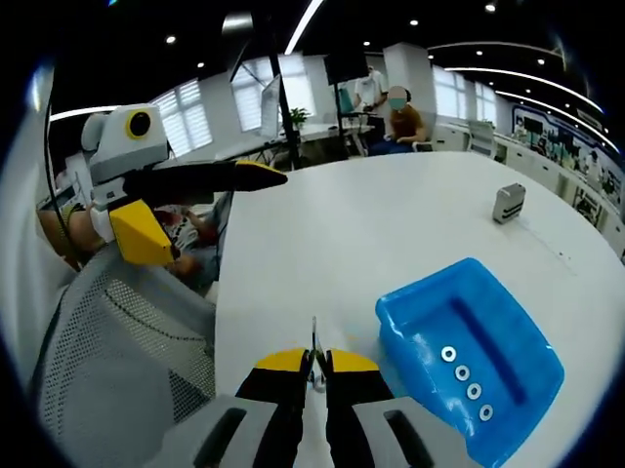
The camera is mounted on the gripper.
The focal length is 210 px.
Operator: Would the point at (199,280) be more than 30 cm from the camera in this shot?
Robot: Yes.
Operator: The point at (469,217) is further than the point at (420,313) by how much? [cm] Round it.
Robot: 13
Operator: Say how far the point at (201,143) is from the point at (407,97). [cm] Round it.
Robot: 376
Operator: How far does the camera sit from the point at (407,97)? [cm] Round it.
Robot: 130
